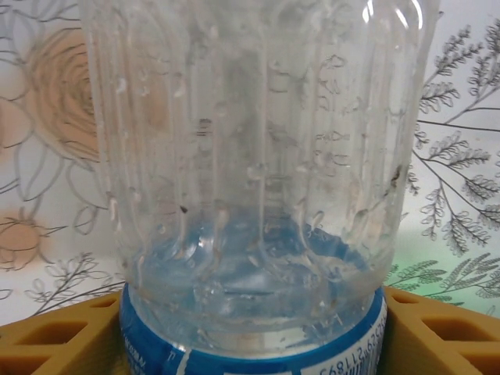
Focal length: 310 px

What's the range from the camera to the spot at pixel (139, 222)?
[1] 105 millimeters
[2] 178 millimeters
[1] 105 millimeters
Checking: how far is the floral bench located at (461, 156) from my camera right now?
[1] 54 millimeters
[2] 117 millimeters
[2] 117 millimeters
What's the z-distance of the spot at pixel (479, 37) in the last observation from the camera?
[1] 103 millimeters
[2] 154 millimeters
[1] 103 millimeters
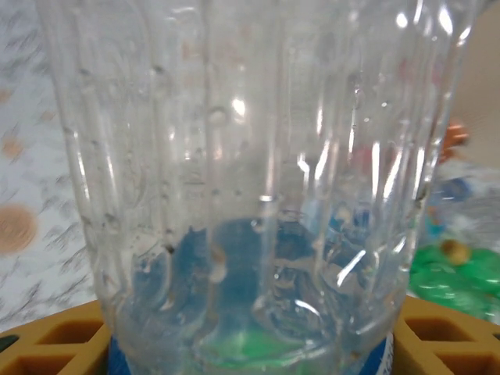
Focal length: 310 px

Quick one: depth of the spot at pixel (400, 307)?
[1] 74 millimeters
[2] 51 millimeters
[1] 74 millimeters
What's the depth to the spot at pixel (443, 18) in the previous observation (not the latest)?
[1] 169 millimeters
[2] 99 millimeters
[2] 99 millimeters
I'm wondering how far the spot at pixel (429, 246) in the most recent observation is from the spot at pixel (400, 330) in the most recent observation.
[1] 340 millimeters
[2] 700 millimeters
[1] 340 millimeters
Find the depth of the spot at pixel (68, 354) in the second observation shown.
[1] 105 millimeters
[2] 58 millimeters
[2] 58 millimeters
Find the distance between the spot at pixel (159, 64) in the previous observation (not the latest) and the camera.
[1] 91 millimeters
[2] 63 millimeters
[1] 91 millimeters
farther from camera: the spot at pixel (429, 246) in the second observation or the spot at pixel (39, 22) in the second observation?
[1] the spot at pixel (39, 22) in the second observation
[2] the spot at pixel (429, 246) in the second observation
[2] the spot at pixel (429, 246) in the second observation
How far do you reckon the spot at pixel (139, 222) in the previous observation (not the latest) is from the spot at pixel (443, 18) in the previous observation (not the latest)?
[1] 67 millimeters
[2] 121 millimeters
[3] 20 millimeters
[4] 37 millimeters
[2] 121 millimeters
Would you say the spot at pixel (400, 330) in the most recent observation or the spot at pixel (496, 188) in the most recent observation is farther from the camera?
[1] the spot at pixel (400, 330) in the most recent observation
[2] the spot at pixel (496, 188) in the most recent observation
[2] the spot at pixel (496, 188) in the most recent observation
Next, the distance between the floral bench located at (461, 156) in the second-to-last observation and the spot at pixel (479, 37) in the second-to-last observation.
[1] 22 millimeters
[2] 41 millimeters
[2] 41 millimeters
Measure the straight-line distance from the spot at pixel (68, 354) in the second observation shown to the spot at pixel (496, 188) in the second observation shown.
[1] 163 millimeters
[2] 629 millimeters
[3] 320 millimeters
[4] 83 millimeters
[2] 629 millimeters
